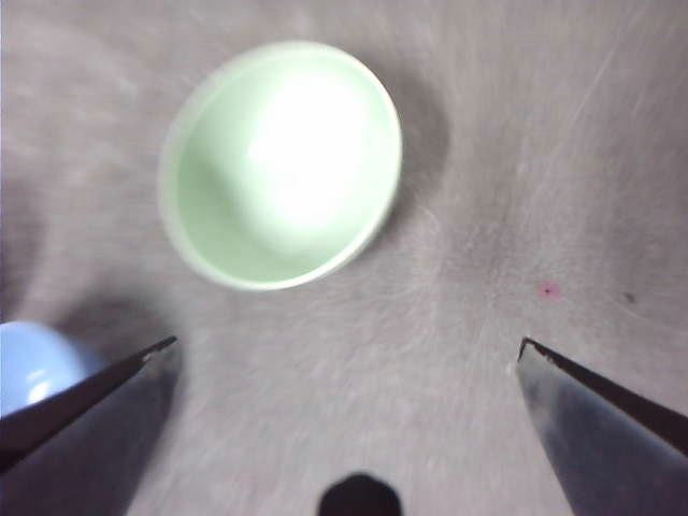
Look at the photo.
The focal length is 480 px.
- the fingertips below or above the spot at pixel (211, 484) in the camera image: above
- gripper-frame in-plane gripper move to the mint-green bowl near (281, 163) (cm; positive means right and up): [-4, 2]
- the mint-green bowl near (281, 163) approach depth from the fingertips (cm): 19
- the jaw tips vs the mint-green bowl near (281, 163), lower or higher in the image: lower
